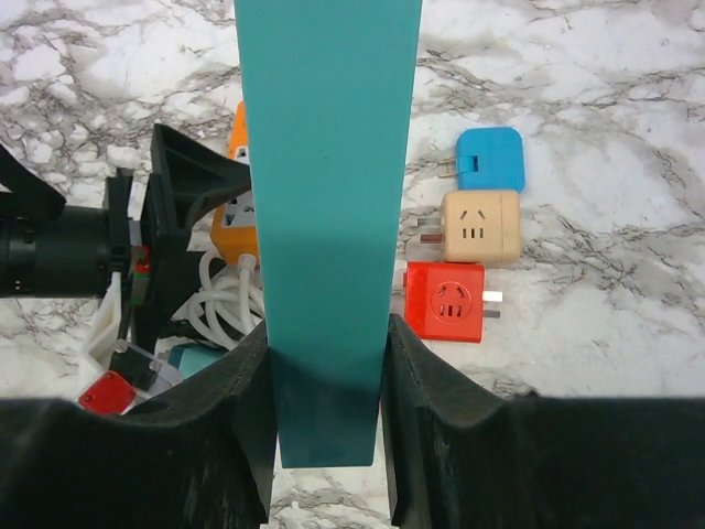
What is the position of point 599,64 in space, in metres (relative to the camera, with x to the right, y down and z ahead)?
(0.224, -0.187, 0.392)

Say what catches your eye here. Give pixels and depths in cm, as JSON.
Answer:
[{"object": "long teal power strip", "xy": [328, 198], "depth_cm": 9.0}]

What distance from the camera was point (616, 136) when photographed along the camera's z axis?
38.5 cm

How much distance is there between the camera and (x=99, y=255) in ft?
0.81

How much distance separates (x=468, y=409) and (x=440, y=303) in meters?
0.26

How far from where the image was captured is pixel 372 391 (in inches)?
4.79

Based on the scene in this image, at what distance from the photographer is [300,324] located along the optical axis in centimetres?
10.8

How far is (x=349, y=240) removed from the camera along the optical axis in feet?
0.32

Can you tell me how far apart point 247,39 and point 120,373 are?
198mm

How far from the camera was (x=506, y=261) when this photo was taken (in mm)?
334

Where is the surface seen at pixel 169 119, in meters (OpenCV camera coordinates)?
(-0.187, -0.148, 0.430)

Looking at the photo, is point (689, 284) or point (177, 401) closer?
point (177, 401)

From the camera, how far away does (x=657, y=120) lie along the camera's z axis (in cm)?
38.2

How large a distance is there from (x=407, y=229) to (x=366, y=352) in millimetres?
290

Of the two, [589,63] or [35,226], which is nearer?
[35,226]

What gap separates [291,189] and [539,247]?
342 mm

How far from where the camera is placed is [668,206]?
1.228ft

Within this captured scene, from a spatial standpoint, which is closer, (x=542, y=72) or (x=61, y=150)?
(x=542, y=72)
